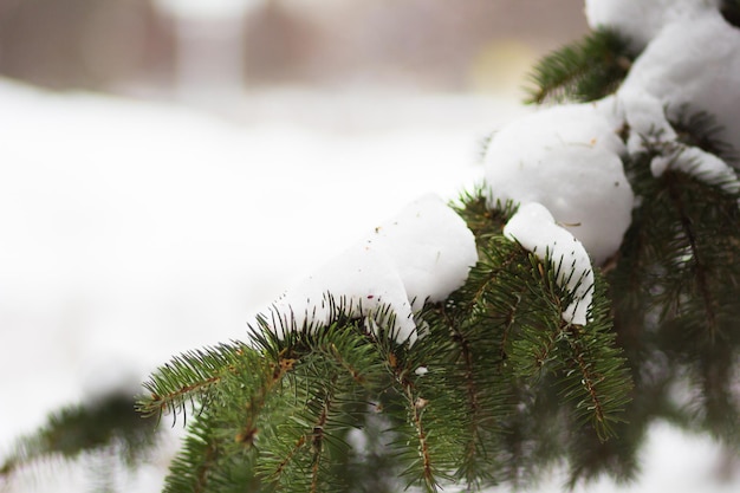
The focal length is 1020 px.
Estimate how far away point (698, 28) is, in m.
0.808
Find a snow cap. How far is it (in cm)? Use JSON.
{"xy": [388, 271], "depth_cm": 63.7}
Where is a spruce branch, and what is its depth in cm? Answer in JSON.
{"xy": [582, 70], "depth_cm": 86.3}
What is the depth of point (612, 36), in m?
0.848
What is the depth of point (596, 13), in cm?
86.3
